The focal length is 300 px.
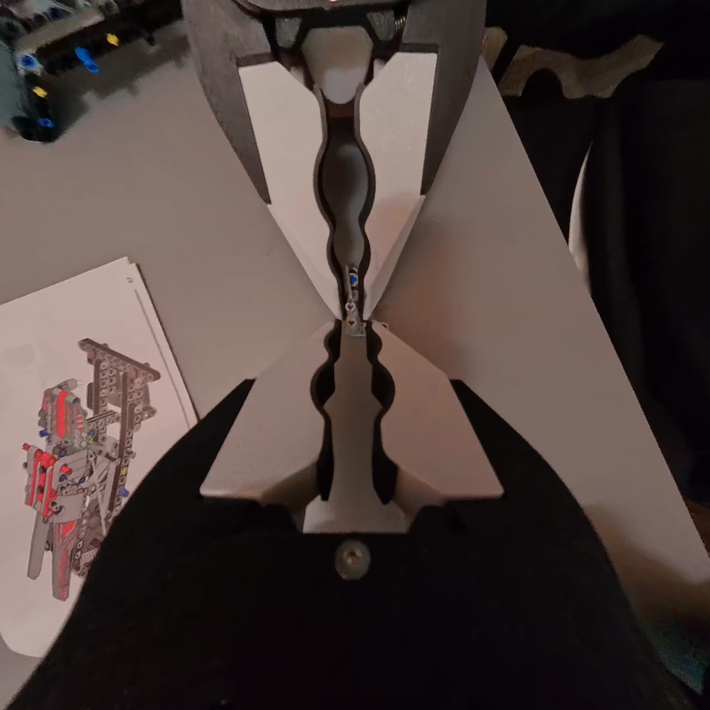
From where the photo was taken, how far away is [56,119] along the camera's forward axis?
17.2 centimetres

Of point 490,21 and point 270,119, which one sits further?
point 490,21

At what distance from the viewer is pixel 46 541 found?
0.533 ft

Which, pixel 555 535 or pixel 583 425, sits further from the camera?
pixel 583 425

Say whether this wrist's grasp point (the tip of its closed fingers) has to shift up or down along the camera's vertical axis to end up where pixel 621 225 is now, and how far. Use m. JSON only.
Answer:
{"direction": "up", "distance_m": 0.076}

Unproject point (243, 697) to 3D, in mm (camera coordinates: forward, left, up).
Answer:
(37, 14, -43)

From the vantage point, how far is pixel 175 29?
17.6 cm

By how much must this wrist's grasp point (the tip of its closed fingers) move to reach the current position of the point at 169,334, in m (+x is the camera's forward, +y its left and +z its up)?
(0.022, 0.109, -0.002)

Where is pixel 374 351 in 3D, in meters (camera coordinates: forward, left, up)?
(0.122, -0.008, 0.002)

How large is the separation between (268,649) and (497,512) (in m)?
0.05

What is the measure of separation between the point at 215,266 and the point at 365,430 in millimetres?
132

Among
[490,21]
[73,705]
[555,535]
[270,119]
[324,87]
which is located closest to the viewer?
[73,705]

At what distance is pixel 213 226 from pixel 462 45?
0.14m

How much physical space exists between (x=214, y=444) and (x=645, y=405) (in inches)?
11.06

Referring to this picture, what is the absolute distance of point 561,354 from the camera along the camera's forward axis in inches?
7.21

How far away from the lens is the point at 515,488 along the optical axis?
0.214 ft

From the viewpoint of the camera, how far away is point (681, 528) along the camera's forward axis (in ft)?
0.60

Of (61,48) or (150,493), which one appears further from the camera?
(61,48)

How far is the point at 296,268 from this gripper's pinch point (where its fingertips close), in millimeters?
57

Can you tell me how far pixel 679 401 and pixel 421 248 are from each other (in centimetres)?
20.1

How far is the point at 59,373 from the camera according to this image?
0.560 feet

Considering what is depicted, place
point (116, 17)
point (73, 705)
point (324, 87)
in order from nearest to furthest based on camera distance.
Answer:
point (73, 705), point (324, 87), point (116, 17)

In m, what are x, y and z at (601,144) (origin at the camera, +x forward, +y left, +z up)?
(0.224, -0.185, 0.158)

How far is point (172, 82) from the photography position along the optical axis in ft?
0.58

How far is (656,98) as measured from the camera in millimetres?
200

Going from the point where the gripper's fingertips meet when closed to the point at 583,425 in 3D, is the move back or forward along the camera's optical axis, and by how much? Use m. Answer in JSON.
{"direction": "forward", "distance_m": 0.030}

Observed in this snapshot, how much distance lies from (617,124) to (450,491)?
30.7 cm
